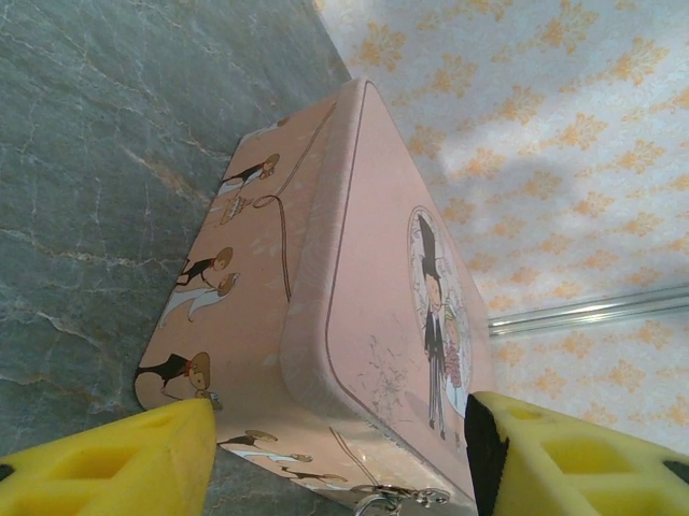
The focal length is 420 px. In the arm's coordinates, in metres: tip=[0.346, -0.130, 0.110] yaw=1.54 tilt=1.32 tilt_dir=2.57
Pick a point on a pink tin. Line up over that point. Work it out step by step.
Pink tin: at (367, 269)
Going straight down, the gripper lands at: (69, 441)
Gap right in the image ≈ 0.042 m
Gap up in the image ≈ 0.060 m
Image right, in the arm's axes = (cos(yaw), sin(yaw)) = (cos(1.54), sin(1.54)) = (0.031, 1.000)
Image up, in the arm's axes = (-sin(yaw), cos(yaw)) = (-1.000, 0.031)
Move = gap right · image right + gap up · image up = 0.042 · (0.031, 1.000) + 0.060 · (-1.000, 0.031) = (-0.059, 0.044) m
New position = tip + move = (0.346, -0.130) + (-0.059, 0.044) = (0.287, -0.086) m
Length of the move = √((-0.059)² + 0.044²) = 0.074 m
Lined up already (within 0.02 m)? 0.074 ≥ 0.02, so no
